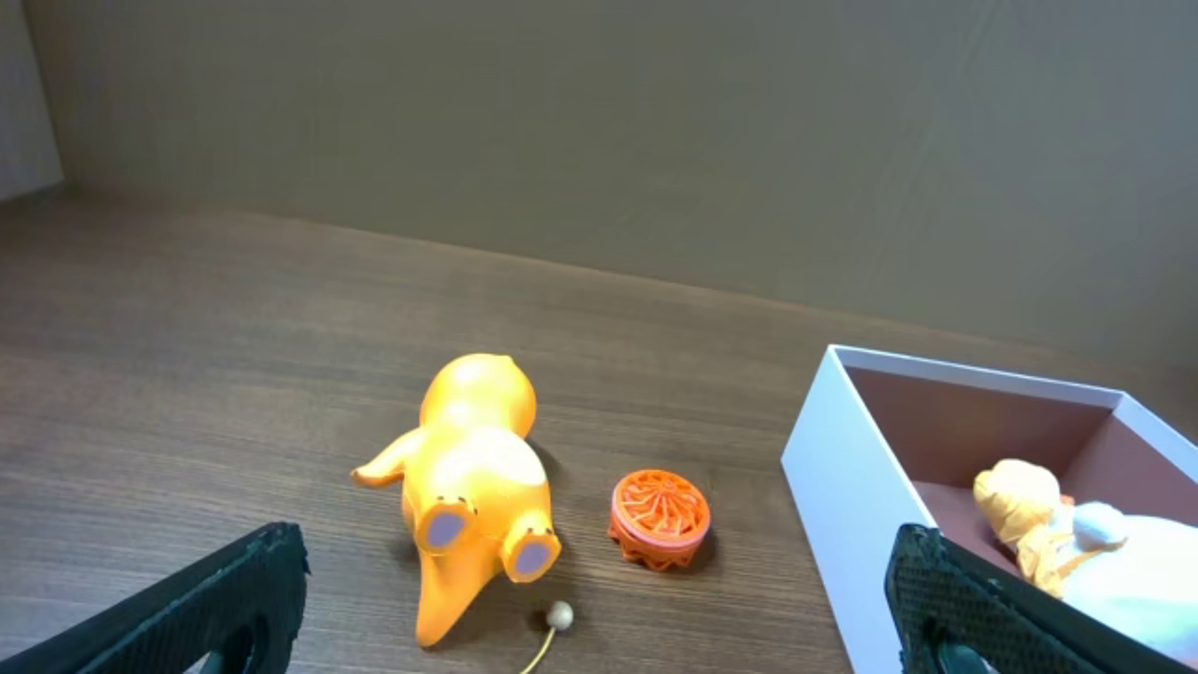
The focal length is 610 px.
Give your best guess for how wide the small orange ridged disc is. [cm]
4.9
